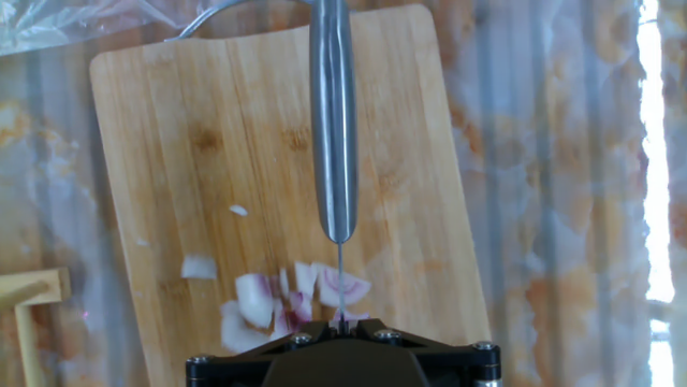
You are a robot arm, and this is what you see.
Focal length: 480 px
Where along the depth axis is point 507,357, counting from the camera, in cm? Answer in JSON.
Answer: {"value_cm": 36.3}
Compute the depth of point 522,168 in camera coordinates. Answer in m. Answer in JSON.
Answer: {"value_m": 0.361}
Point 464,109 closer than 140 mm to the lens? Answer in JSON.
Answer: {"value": false}
